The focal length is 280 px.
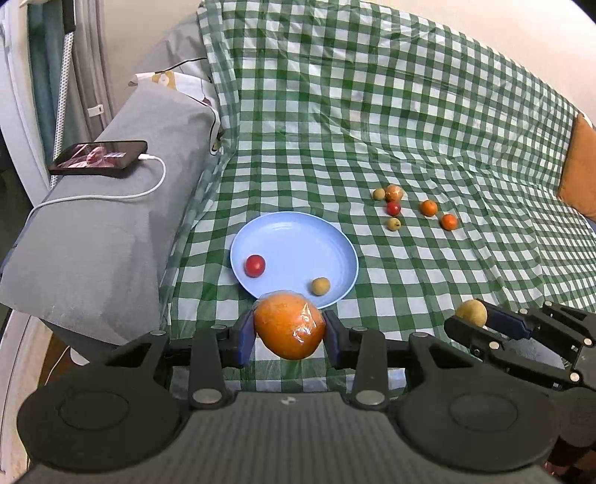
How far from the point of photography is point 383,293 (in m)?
0.416

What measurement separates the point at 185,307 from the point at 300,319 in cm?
27.7

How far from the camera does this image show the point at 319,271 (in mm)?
427

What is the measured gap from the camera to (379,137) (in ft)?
2.322

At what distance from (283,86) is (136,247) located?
1.829ft

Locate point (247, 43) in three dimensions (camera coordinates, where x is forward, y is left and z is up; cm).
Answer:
(55.1, 10.7, 51.6)

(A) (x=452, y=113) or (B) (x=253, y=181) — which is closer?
(B) (x=253, y=181)

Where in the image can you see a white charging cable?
[124,197]

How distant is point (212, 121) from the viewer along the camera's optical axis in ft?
1.815

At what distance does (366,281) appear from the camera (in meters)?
0.429

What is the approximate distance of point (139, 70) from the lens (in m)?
0.528

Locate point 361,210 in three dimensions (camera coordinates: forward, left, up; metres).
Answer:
(0.553, -0.146, 0.078)

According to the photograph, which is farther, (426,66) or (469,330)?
(426,66)

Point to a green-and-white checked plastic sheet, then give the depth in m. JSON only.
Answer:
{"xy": [372, 123], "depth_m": 0.697}

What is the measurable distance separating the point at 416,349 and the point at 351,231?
44.0cm

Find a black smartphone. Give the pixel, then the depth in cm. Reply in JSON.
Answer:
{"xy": [100, 158], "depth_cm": 30.3}

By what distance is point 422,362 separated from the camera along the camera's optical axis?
0.073 metres

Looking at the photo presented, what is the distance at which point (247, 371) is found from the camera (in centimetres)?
32.6

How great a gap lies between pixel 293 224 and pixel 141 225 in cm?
26.1

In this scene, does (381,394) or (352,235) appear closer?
(381,394)
